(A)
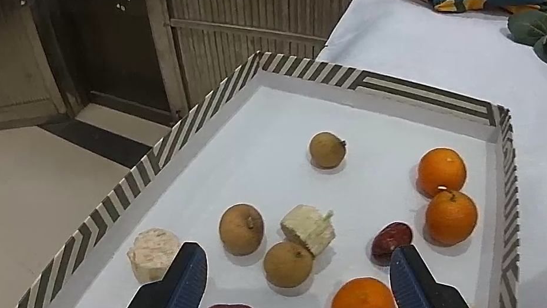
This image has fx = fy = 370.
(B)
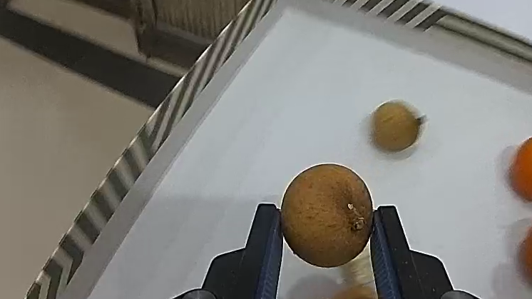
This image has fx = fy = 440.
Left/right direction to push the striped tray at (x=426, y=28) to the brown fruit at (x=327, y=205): left.
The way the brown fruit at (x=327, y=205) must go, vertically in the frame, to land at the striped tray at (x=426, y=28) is up.
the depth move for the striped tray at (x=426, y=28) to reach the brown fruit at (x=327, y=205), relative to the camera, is closer
